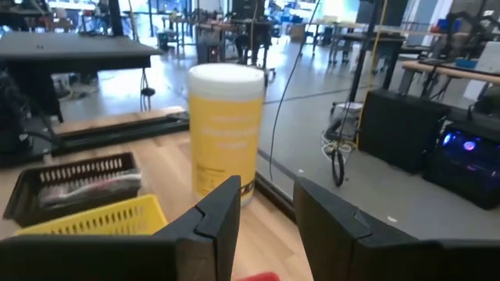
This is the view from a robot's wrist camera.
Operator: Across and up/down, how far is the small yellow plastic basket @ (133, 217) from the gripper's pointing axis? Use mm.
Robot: 167 mm to the left and 157 mm down
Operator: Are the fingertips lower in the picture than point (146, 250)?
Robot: no
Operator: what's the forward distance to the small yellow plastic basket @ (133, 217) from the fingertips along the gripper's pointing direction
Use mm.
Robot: about 187 mm
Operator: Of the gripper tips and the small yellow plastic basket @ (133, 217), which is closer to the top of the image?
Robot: the gripper tips
